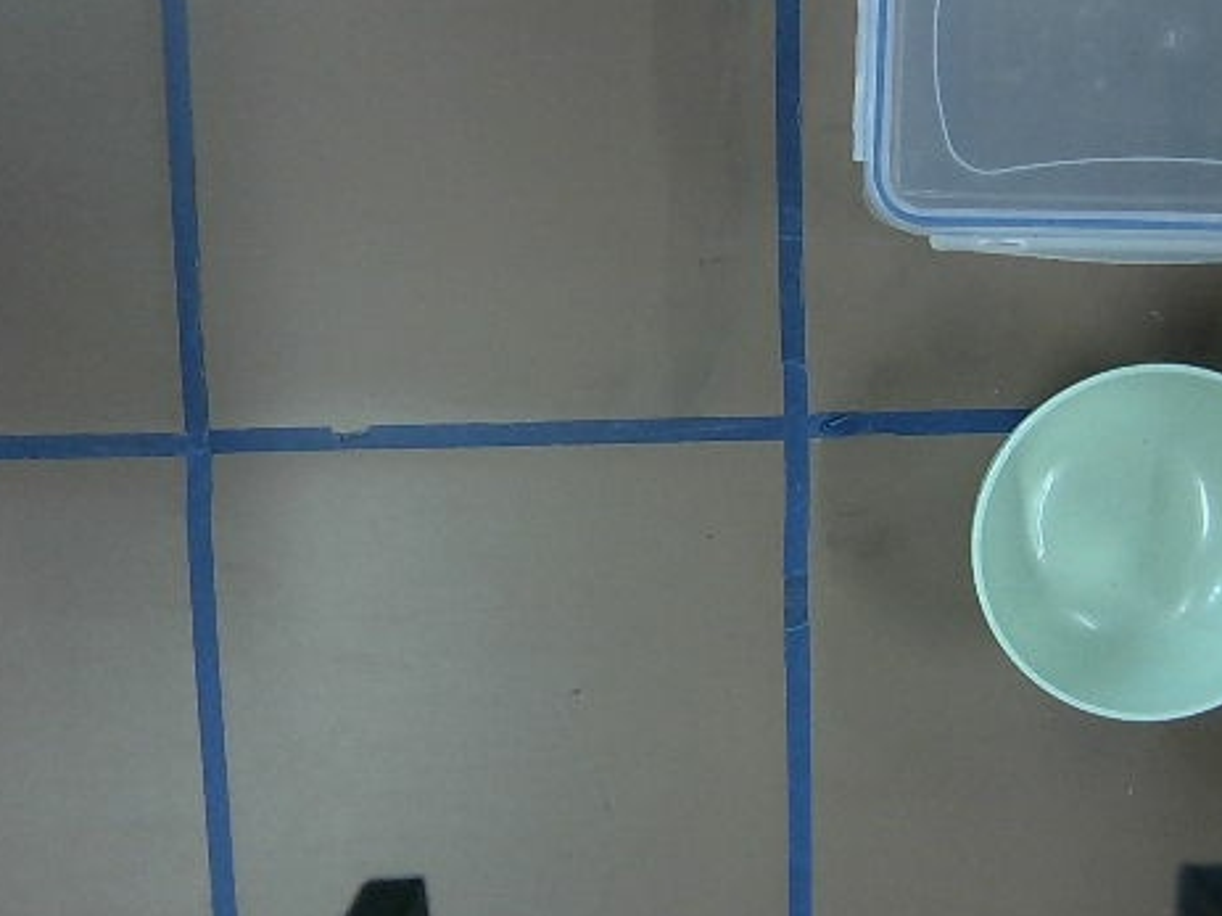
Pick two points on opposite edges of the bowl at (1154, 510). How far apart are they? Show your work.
True span ~ 13.5 cm
Edge pixels: (1152, 365), (1152, 719)
Span in pixels = 719 - 365 = 354 px
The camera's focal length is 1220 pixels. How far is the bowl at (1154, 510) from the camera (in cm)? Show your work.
Distance from the camera = focal length * true span / span in pixels = 1220 * 13.5 / 354 = 46.5 cm
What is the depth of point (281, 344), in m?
0.496
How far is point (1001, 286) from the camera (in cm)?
49.9
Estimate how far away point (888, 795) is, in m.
0.520
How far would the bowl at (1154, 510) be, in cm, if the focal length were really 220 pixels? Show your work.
Distance from the camera = focal length * true span / span in pixels = 220 * 13.5 / 354 = 8.4 cm
